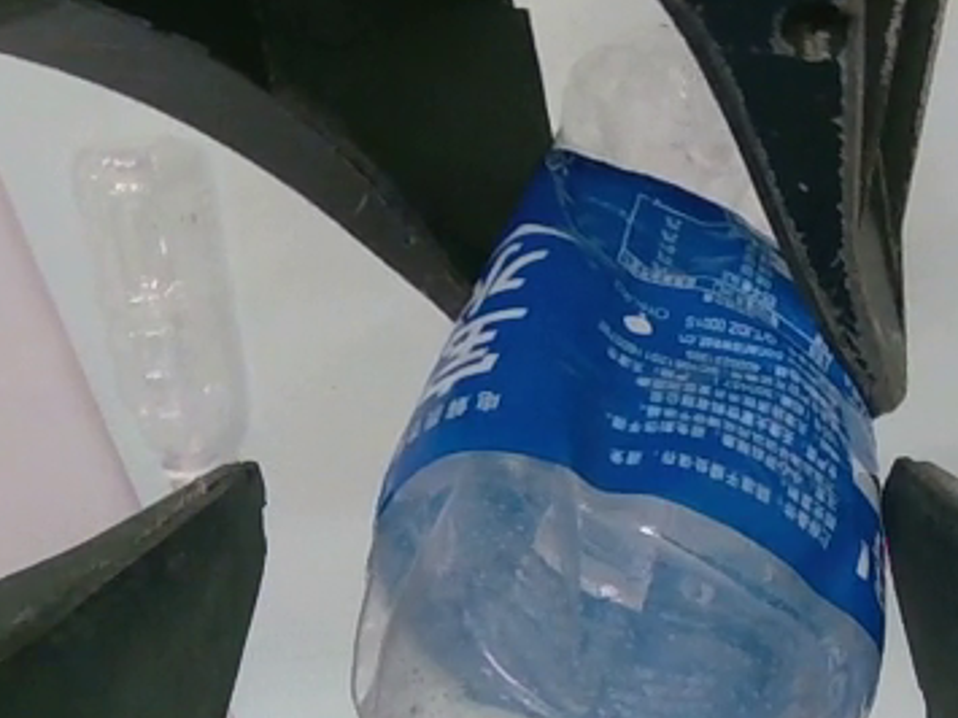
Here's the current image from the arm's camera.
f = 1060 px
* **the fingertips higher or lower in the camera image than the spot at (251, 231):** lower
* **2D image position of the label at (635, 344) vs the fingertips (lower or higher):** higher
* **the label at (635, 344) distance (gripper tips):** 2.7 cm
